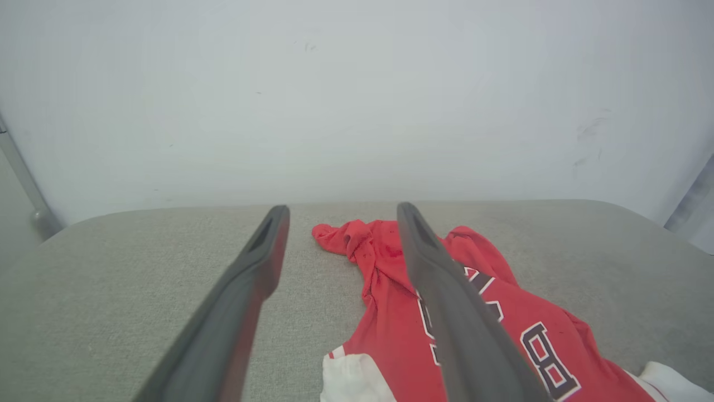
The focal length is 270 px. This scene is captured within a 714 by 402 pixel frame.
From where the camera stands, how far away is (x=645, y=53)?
620 mm

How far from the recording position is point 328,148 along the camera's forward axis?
2.119ft

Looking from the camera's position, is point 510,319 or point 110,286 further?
point 110,286

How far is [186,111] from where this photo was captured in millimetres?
572

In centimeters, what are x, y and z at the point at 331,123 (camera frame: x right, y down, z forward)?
(-5.3, -15.6, 61.8)

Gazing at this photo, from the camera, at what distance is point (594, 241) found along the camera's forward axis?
429mm

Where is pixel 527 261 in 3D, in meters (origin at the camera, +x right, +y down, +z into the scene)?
(0.240, 0.096, 0.372)

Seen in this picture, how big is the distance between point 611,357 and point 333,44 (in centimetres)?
62.1

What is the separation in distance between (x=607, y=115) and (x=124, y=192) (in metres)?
1.239

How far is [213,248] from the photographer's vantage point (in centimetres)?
36.9

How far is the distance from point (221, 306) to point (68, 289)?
38.7 centimetres

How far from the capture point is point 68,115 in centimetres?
54.6

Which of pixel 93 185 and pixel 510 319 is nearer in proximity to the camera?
pixel 510 319

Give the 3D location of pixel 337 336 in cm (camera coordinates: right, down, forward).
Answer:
(-1.7, 14.1, 26.4)

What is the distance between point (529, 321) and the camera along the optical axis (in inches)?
10.12

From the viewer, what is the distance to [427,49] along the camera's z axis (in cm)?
56.8

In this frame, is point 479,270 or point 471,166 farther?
point 471,166

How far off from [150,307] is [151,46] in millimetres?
494

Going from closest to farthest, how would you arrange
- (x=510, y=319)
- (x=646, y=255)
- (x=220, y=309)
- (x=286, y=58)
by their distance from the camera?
(x=220, y=309) < (x=510, y=319) < (x=646, y=255) < (x=286, y=58)

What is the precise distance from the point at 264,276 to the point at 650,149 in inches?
44.75

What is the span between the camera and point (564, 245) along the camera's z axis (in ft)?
1.353

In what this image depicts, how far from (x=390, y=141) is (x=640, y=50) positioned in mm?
650

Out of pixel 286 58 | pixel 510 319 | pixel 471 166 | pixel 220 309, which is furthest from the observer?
pixel 471 166
